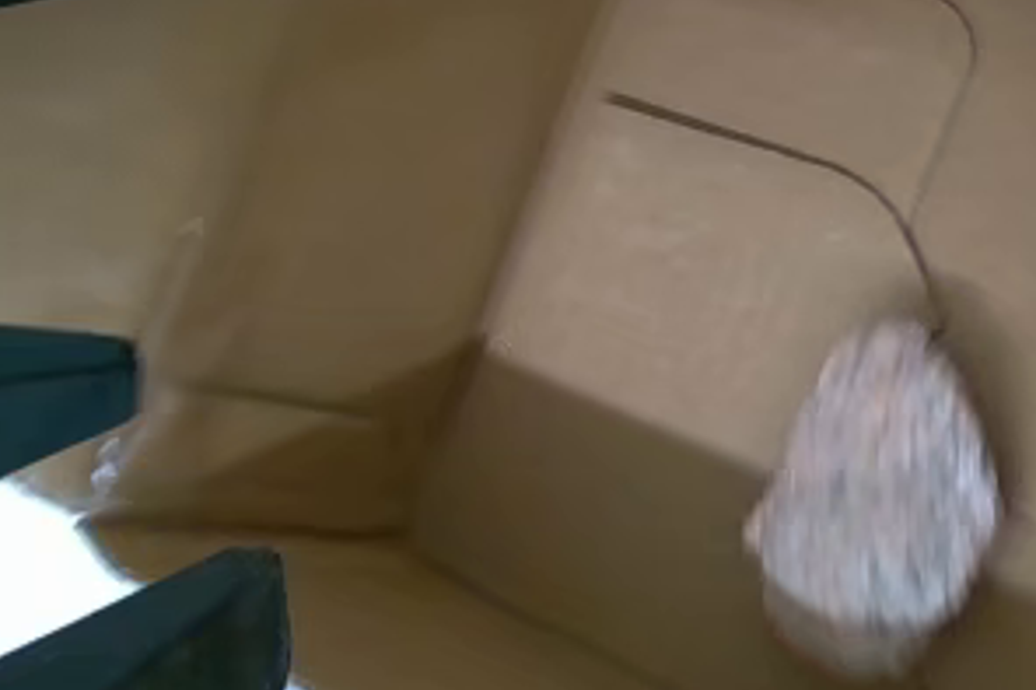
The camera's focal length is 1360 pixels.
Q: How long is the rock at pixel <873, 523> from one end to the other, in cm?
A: It comes to about 7.0 centimeters.
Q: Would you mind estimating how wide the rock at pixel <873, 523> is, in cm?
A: It's about 4.5 centimeters across.
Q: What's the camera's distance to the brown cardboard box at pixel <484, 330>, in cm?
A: Around 34.9 centimeters.
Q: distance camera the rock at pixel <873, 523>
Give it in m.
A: Approximately 0.271 meters.
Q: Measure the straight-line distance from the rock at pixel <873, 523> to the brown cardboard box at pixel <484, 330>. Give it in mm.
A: 124 millimeters
